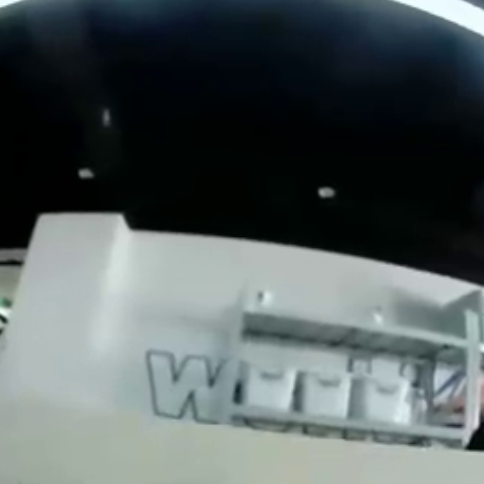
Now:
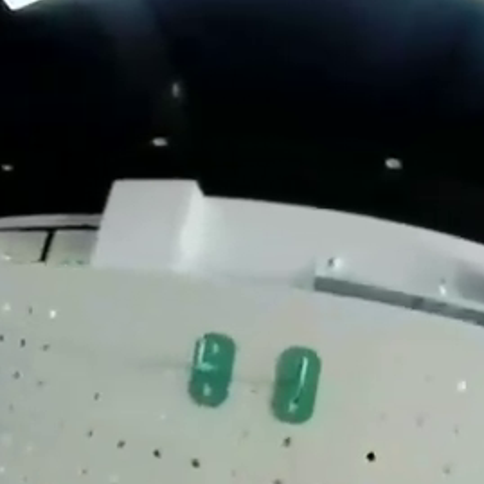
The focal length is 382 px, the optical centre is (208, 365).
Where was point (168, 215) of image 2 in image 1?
[93, 251]
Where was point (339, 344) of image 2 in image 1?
out of view
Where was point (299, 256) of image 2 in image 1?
[227, 290]
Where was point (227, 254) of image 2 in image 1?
[154, 291]
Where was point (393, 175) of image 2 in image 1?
[326, 204]
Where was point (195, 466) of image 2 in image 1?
out of view
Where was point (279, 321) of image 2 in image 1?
[179, 481]
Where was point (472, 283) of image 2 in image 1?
[408, 309]
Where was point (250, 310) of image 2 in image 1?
[132, 463]
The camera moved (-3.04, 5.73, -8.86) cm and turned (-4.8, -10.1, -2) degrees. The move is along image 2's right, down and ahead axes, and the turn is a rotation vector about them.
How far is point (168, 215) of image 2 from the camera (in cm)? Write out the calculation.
Same point in image 1: (93, 251)
Lens distortion: too large to triangulate
Depth by eye: about 268.1 cm
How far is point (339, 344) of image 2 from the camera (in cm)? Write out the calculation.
Same point in image 1: out of view, so can't triangulate
Depth by eye: about 21.5 cm
